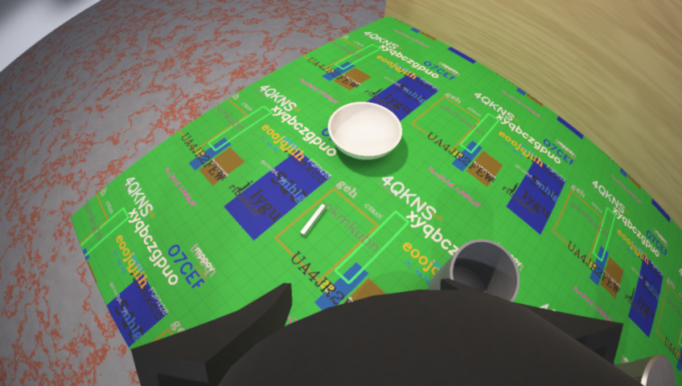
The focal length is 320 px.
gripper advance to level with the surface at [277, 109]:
34.0 centimeters.
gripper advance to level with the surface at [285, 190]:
25.9 centimeters.
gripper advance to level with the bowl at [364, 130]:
31.6 centimeters.
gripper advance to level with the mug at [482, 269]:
18.8 centimeters.
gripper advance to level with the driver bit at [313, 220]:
23.0 centimeters.
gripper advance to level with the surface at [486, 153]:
30.9 centimeters.
